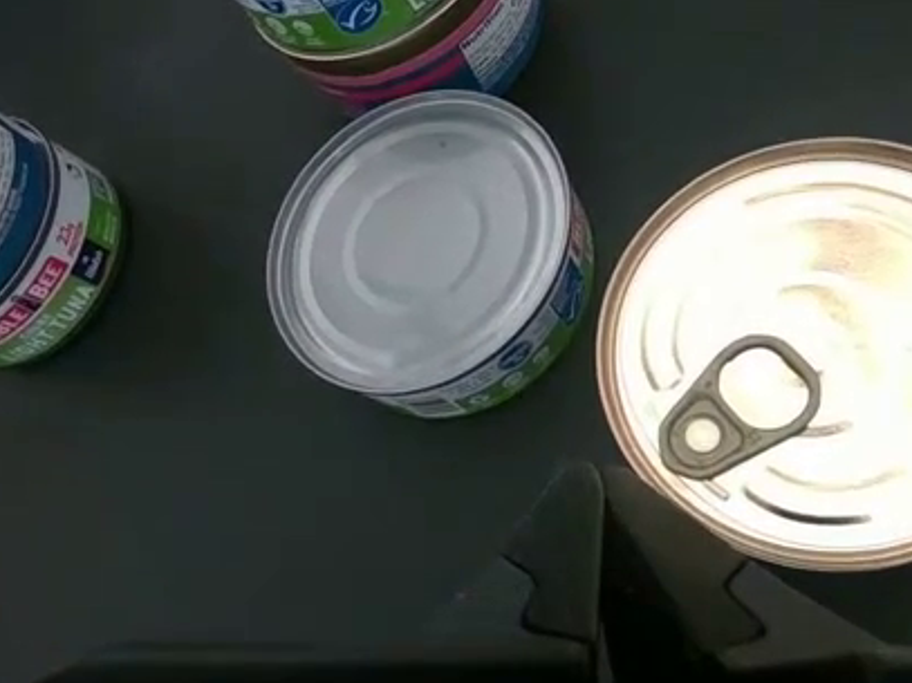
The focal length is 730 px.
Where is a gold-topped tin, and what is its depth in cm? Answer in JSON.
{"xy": [845, 352], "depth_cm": 13.7}
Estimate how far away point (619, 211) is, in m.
0.209
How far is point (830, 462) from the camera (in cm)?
13.2
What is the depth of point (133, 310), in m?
0.256
